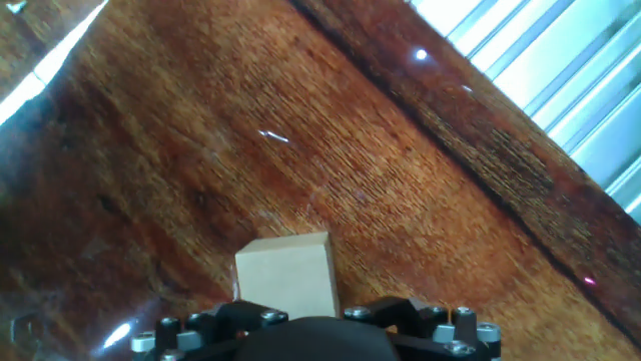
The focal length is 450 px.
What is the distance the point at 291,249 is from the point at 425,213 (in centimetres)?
11.3

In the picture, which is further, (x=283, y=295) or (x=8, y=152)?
(x=8, y=152)

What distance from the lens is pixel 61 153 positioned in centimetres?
35.2

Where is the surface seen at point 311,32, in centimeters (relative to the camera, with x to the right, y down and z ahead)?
(-0.9, -10.9, 34.6)

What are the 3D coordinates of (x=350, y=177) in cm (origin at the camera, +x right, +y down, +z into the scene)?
(2.0, 0.1, 34.4)

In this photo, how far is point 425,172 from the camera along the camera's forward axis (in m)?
0.342

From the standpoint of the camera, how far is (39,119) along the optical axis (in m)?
0.352

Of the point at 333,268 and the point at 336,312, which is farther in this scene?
the point at 333,268

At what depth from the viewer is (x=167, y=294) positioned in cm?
34.8

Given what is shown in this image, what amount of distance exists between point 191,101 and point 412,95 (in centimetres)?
16.9

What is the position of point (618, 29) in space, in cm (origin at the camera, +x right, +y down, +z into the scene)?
(22.1, -11.0, 34.0)

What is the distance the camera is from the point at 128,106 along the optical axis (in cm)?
35.0

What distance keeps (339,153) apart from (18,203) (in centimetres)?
25.2

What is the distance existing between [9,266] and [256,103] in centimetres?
23.0

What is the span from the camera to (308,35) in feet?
1.134

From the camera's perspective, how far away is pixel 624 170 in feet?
1.108

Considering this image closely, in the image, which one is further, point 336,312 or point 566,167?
point 566,167

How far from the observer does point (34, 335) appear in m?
0.351

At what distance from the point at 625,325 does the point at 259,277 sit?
0.273 metres

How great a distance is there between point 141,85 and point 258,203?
0.419 feet

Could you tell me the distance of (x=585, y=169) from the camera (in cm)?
33.9
